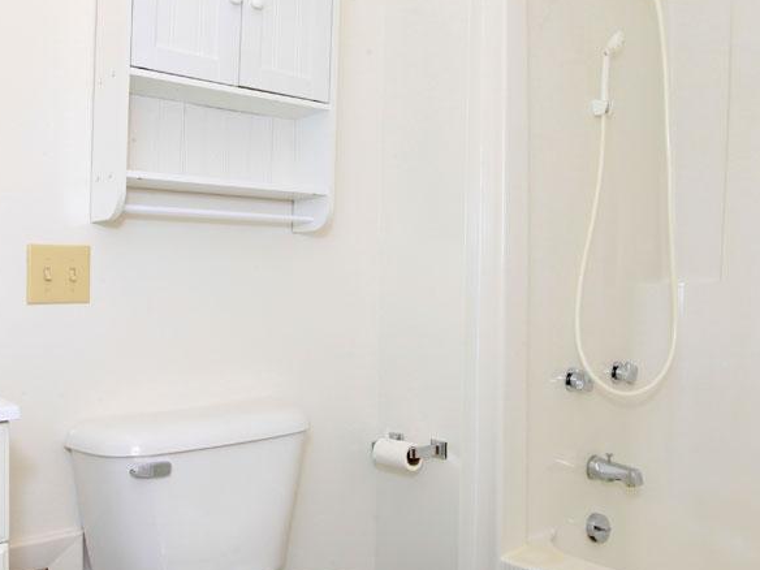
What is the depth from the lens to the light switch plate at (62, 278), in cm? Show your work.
Edge pixels: (26, 274), (90, 274)
True size parallel to the image plane ≈ 12.5 cm
Size in the image = 90 - 26 = 64 px
Focal length ≈ 780 px
Distance = focal length · true size / size in the image = 780 · 12.5 / 64 = 152.3 cm
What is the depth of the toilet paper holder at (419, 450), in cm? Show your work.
Edge pixels: (382, 440), (448, 449)
True size parallel to the image plane ≈ 15.6 cm
Size in the image = √((448 - 382)² + (449 - 440)²) = 67 px
Distance = focal length · true size / size in the image = 780 · 15.6 / 67 = 181.6 cm
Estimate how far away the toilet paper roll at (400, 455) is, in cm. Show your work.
Edge pixels: (370, 451), (424, 460)
True size parallel to the image plane ≈ 12.8 cm
Size in the image = √((424 - 370)² + (460 - 451)²) = 55 px
Distance = focal length · true size / size in the image = 780 · 12.8 / 55 = 181.5 cm
